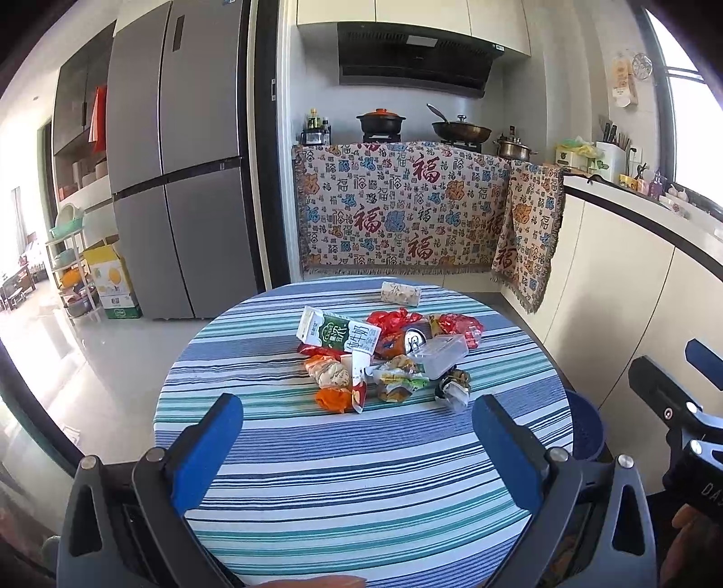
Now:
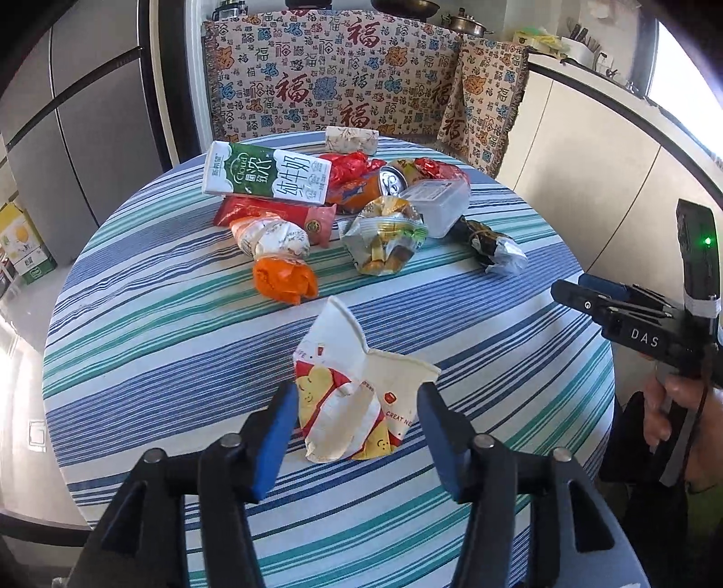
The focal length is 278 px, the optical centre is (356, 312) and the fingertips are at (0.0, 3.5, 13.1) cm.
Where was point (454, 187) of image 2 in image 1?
[450, 343]
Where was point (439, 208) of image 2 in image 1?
[435, 361]
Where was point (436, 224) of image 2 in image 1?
[432, 371]
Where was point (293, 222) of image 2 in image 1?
[342, 364]
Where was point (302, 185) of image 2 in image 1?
[361, 344]
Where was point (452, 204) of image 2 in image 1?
[445, 357]
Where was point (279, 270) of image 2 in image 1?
[331, 395]
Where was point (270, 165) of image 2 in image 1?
[345, 331]
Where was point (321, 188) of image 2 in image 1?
[372, 345]
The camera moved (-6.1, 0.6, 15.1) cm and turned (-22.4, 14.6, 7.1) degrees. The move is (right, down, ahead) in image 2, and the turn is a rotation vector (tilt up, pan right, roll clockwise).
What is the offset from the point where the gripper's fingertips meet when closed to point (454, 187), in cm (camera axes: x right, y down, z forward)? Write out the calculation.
Match in image 1: (450, 343)
Lens distortion: noticeable, but triangulation still works here
Without the rotation = (450, 343) rotated by (22.4, -14.6, -7.1) degrees = (374, 225)
Disparity in x = 374 - 454 = -80 px
Pixels from centre = 374 - 356 = 18 px
Depth = (focal length × move right - pixels from centre × move ahead) / disparity = (278 × (-6.1) - 18 × 15.1) / (-80) = (-1695.8 - 271.8) / (-80) = -1967.6 / (-80) = 24.6 cm
Right of the camera ≈ 9.8 cm
Down from the camera ≈ -12.6 cm
From the fingertips = (right, down, depth) - fingertips = (9.8, -12.6, 24.6) - (0.0, 3.5, 13.1) = (9.8, -16.1, 11.5) cm
Is that point where the fingertips would close? no
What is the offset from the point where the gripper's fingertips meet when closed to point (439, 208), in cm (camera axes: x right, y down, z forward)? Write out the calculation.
Match in image 1: (435, 361)
Lens distortion: small
Without the rotation = (435, 361) rotated by (22.4, -14.6, -7.1) degrees = (360, 245)
Disparity in x = 360 - 439 = -79 px
Pixels from centre = 360 - 356 = 4 px
Depth = (focal length × move right - pixels from centre × move ahead) / disparity = (278 × (-6.1) - 4 × 15.1) / (-79) = (-1695.8 - 60.4) / (-79) = -1756.2 / (-79) = 22.2 cm
Right of the camera ≈ 7.3 cm
Down from the camera ≈ -9.1 cm
From the fingertips = (right, down, depth) - fingertips = (7.3, -9.1, 22.2) - (0.0, 3.5, 13.1) = (7.3, -12.6, 9.1) cm
Is that point where the fingertips would close? no
